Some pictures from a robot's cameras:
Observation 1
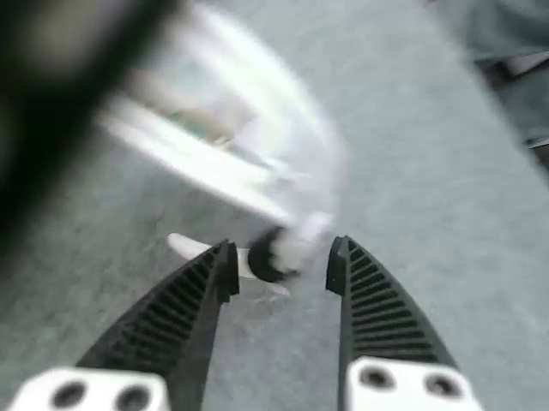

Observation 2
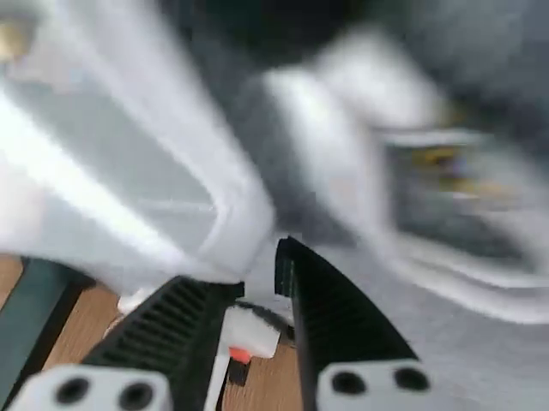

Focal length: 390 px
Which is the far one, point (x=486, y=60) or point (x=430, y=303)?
point (x=430, y=303)
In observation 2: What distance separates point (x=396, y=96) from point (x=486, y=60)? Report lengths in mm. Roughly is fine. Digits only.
14
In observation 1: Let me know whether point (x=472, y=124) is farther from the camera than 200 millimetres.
Yes.
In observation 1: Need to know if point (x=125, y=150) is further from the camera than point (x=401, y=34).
No.
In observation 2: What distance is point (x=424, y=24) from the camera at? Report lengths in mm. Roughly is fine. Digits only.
54
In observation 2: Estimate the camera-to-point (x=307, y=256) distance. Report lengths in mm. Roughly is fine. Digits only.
119
